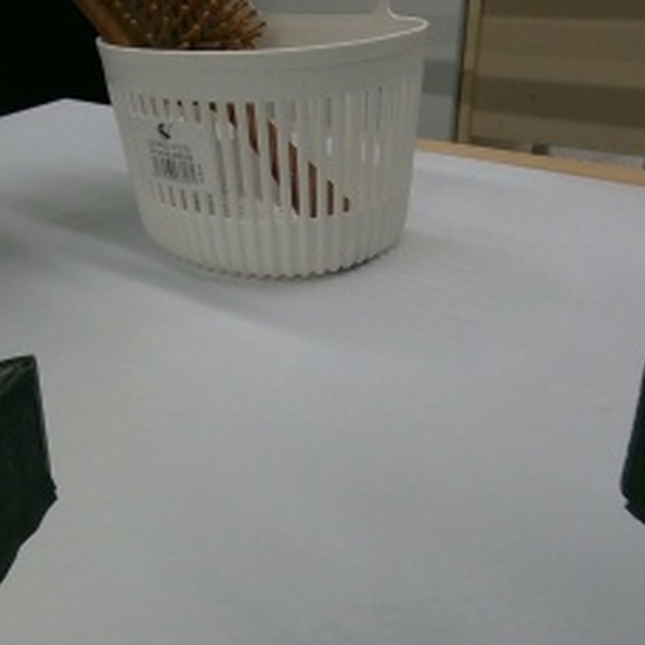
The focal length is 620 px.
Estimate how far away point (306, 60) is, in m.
0.234
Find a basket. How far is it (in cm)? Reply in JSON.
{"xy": [270, 131], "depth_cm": 25.3}
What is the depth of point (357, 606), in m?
0.152
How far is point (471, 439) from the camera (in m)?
0.198
